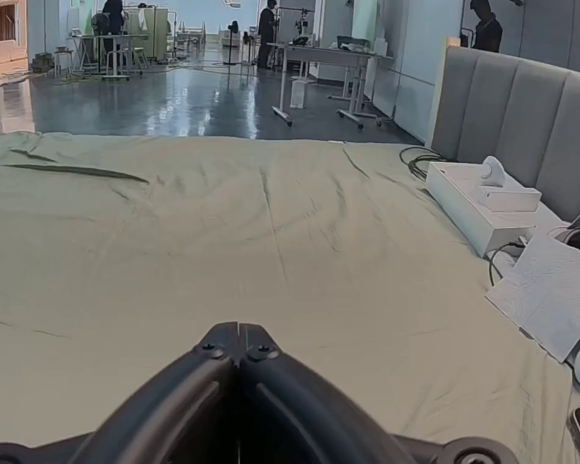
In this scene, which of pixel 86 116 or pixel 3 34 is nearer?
pixel 86 116

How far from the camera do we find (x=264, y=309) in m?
0.420

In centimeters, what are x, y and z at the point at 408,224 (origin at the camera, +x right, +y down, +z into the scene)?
(22.8, -1.1, 65.0)

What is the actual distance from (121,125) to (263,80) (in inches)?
116.51

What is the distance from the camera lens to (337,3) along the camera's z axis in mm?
4916

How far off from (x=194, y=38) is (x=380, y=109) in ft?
12.824

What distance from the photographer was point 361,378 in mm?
349

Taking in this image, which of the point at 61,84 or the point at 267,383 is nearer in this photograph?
the point at 267,383

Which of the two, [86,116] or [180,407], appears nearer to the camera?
[180,407]

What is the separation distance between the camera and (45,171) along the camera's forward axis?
642mm

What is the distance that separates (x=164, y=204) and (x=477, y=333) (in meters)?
0.548

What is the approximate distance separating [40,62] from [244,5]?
4.244 m

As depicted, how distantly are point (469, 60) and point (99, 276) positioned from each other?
105.6 centimetres

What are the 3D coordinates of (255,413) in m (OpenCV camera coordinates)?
(-0.007, 0.046, 0.080)

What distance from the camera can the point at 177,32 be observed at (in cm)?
545.0

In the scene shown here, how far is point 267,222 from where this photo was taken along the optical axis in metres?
0.593

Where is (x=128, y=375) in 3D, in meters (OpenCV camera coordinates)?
(-0.153, 0.148, 0.303)

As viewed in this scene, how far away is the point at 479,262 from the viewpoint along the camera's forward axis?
56.1 centimetres

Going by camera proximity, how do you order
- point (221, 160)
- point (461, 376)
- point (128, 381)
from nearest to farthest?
point (128, 381) → point (461, 376) → point (221, 160)

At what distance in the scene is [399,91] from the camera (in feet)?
11.007

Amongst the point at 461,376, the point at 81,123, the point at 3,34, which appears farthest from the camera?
the point at 3,34

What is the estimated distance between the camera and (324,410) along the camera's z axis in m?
0.069

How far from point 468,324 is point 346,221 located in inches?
11.25
